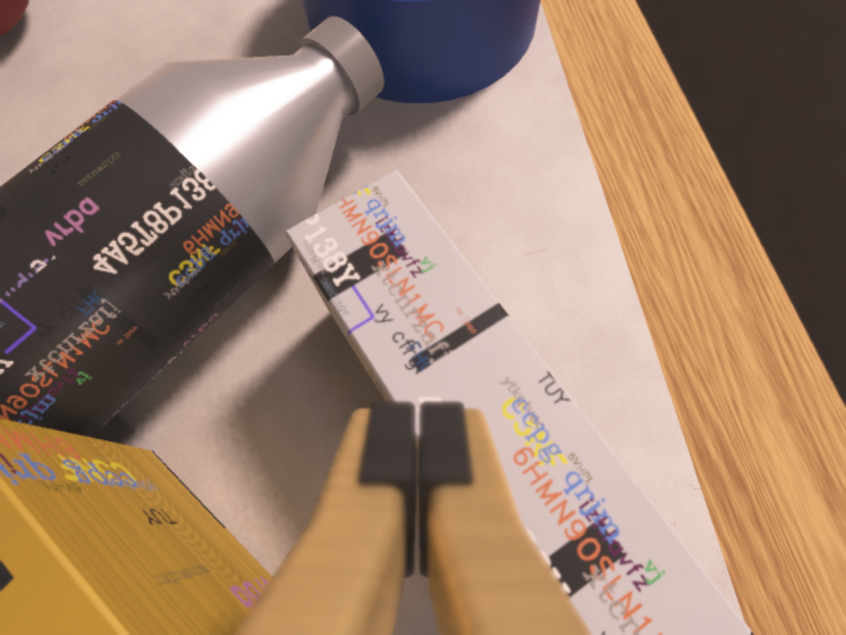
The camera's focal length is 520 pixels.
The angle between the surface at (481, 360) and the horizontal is 0 degrees.
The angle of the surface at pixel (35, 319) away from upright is 51 degrees.
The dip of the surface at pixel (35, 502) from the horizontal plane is 90 degrees.
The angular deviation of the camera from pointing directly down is 21 degrees.
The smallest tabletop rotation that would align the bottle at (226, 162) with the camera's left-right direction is 49 degrees.
